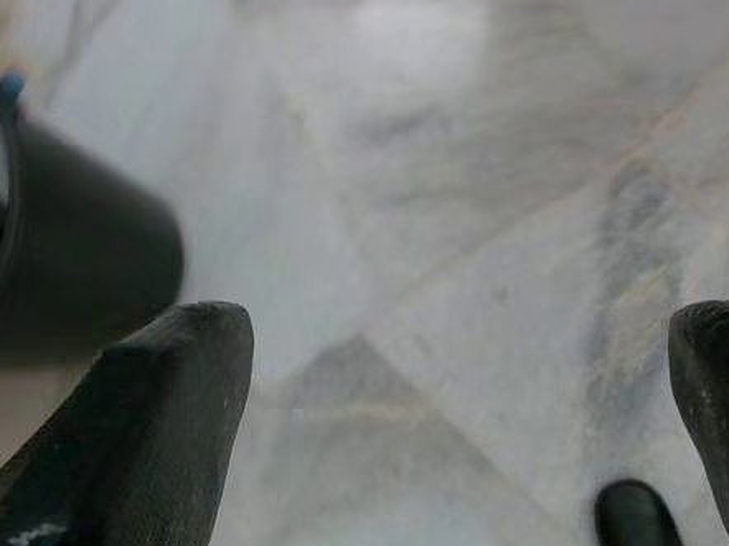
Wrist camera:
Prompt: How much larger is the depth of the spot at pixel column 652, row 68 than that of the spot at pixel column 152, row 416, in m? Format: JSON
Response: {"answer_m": 0.627}

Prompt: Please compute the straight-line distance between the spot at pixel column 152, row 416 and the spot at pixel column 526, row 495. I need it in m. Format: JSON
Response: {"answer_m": 0.639}

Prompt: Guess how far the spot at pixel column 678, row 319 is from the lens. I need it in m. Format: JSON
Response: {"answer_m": 0.097}

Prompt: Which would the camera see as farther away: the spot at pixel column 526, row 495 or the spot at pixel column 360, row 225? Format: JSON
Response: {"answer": "spot at pixel column 360, row 225"}

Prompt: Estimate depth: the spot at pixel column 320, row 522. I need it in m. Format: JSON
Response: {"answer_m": 0.704}

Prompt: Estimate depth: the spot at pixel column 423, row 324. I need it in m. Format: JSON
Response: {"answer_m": 0.705}

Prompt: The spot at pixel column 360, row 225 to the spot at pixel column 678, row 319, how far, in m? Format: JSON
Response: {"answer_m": 0.654}

